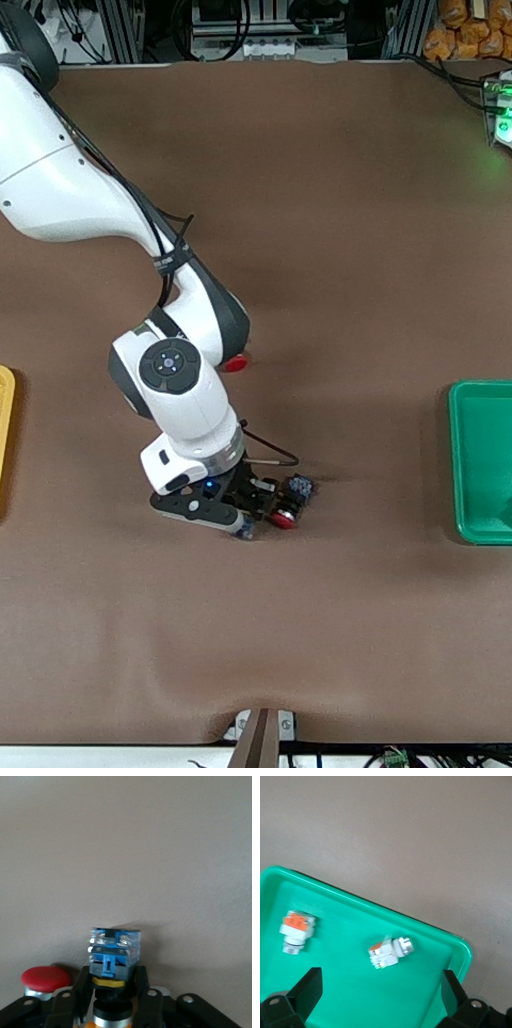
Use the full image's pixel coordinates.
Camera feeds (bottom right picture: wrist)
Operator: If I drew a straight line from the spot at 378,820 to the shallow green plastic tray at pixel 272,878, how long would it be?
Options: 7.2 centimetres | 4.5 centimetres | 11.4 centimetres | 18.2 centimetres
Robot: 18.2 centimetres
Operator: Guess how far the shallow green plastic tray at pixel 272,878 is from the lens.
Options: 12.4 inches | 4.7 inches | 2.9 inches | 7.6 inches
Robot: 12.4 inches
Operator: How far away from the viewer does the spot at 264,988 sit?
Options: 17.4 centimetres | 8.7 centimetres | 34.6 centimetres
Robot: 34.6 centimetres
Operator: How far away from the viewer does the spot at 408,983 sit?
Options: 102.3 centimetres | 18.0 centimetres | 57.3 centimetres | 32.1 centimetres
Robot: 32.1 centimetres
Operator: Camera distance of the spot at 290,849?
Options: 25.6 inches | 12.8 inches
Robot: 12.8 inches
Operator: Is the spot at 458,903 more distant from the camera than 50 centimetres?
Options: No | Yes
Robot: No
